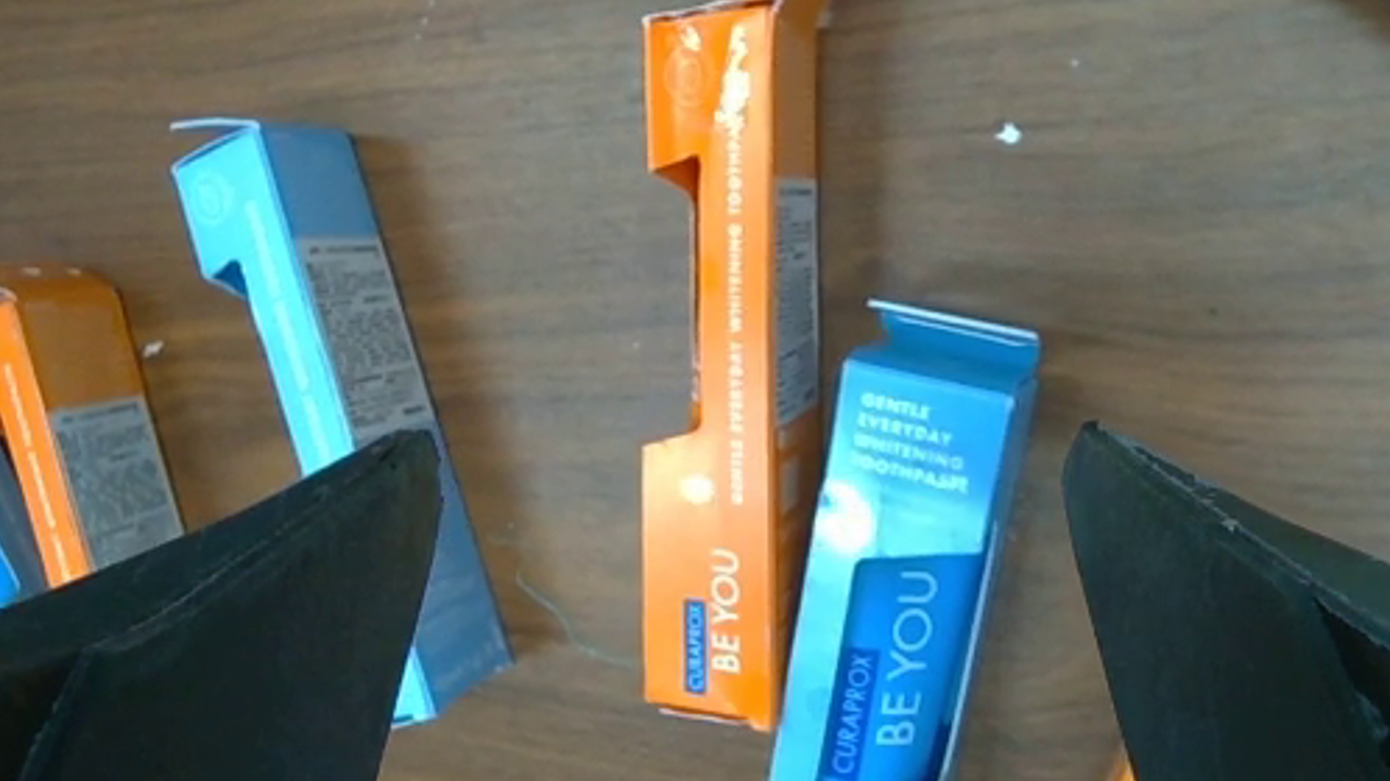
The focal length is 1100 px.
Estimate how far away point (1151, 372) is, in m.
0.243
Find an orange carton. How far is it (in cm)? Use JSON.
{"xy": [727, 65], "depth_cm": 23.0}
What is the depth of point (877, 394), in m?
0.231
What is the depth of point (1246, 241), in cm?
23.3
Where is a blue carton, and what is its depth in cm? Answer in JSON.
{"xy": [933, 400], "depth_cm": 22.8}
